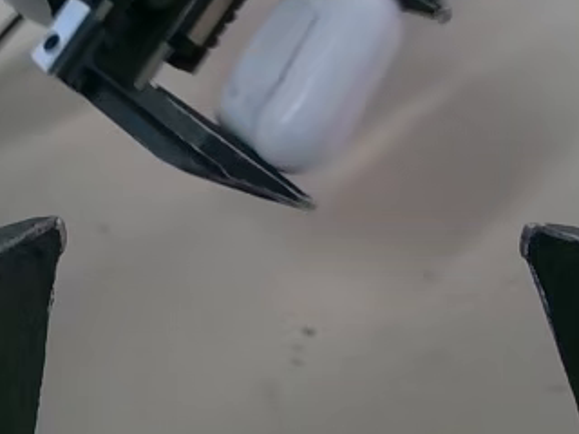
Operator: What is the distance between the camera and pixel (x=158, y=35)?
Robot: 19.9cm
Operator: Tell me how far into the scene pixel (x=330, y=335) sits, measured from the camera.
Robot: 19.6cm
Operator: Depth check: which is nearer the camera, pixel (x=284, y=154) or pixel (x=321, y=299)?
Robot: pixel (x=284, y=154)
